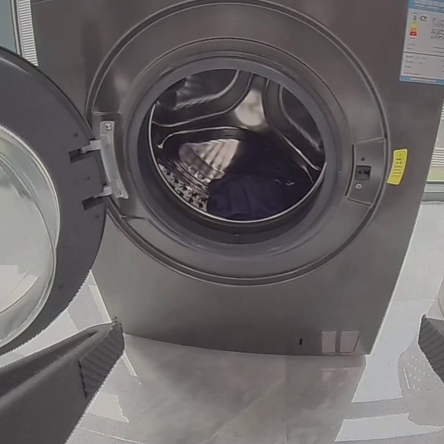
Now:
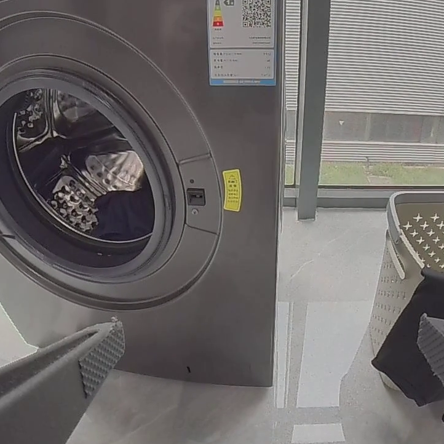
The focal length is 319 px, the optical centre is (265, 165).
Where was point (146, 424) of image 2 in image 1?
[257, 399]
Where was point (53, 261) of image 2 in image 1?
[190, 240]
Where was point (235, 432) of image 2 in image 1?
[342, 397]
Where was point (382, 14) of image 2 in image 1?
hidden
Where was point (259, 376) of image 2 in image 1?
[362, 343]
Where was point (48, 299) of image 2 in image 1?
[169, 280]
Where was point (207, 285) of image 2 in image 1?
[350, 253]
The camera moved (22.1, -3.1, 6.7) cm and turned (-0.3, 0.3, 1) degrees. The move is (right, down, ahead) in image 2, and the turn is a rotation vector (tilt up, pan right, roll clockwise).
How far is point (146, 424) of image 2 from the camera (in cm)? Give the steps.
Match in image 1: (257, 399)
Lens distortion: too large to triangulate
Estimated depth ≈ 48.9 cm
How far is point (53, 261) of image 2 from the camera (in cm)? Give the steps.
Match in image 1: (190, 240)
Lens distortion: too large to triangulate
Estimated depth ≈ 45.2 cm
